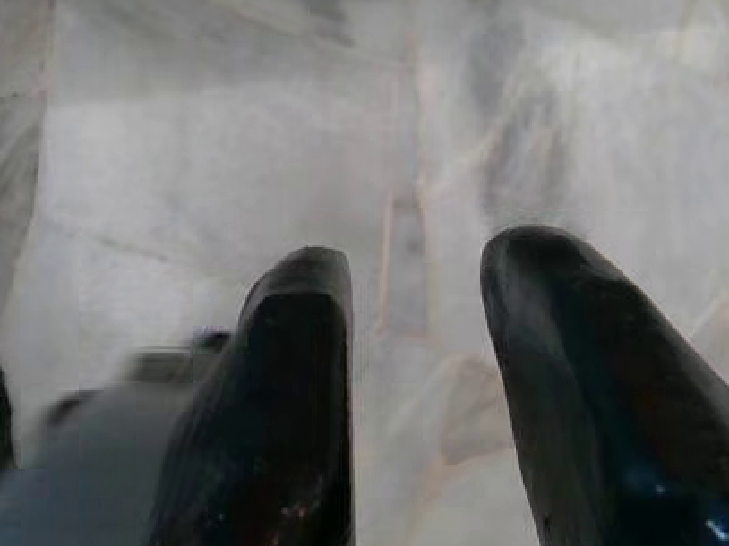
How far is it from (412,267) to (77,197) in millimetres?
307

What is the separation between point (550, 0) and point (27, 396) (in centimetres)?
59.9

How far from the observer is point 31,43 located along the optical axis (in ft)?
1.987

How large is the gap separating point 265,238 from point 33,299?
8.38 inches

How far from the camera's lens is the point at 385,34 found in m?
0.652

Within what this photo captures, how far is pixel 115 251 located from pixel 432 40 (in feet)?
1.135

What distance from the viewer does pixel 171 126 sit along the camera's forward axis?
2.059 ft

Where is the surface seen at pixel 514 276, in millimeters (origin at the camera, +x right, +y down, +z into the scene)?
(18, 0, 88)

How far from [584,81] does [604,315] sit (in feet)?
2.183

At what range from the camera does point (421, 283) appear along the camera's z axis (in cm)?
66.9

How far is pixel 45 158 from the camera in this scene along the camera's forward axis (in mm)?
614

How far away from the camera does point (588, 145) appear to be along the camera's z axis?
68.9cm

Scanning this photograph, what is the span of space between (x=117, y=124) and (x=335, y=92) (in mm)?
198

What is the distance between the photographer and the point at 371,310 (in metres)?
0.664

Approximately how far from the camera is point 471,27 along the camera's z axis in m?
0.665

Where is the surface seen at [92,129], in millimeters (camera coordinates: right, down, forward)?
(-242, -127, 618)

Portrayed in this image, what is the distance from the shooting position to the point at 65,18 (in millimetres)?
608

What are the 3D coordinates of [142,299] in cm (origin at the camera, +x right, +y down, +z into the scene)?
(-19.8, 2.4, 63.4)
